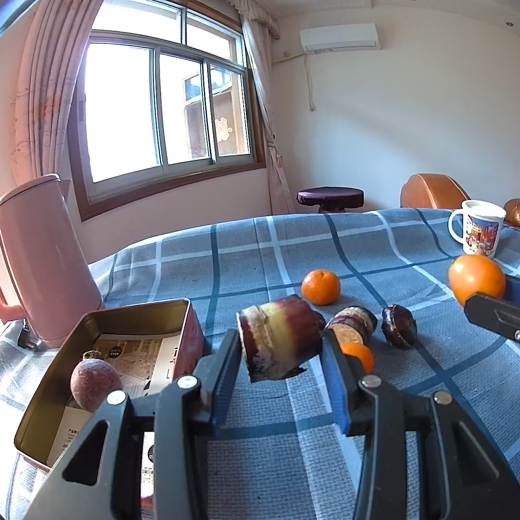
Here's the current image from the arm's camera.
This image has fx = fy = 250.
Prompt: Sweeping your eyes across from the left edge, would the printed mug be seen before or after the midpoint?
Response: after

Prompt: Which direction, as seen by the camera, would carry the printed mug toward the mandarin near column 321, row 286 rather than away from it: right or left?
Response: left

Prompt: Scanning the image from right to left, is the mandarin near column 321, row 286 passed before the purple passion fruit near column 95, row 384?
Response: yes

